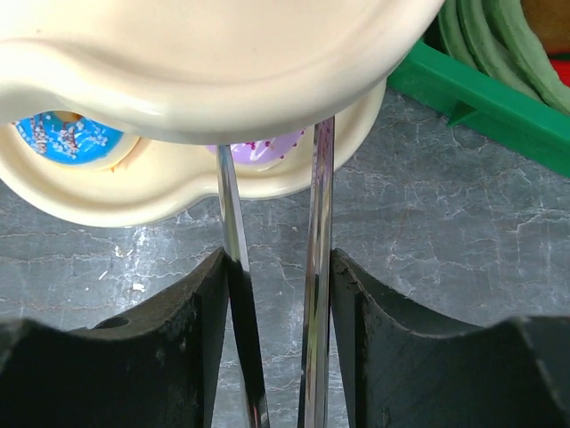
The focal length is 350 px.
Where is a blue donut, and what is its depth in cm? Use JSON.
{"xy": [82, 142], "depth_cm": 18.4}
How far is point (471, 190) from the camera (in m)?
0.230
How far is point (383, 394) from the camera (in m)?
0.073
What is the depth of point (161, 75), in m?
0.084
